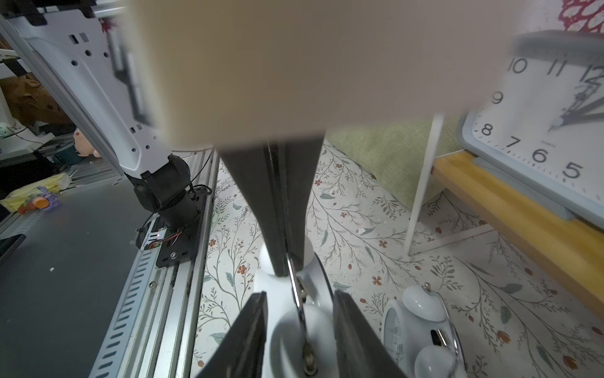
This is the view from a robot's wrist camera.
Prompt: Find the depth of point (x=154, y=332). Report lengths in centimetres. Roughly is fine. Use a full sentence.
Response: From where the picture was taken, point (x=154, y=332) is about 30cm away.

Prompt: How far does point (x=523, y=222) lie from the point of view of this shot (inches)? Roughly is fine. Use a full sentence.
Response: The estimated depth of point (x=523, y=222) from the camera is 7in.

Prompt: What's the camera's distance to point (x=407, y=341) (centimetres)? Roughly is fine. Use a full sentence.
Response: Point (x=407, y=341) sits 18cm from the camera.

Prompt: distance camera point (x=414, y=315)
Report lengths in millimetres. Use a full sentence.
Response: Relative to the camera, point (x=414, y=315) sits at a depth of 194mm.

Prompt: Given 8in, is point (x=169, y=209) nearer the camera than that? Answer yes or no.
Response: No.

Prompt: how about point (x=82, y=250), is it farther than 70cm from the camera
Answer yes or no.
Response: No.

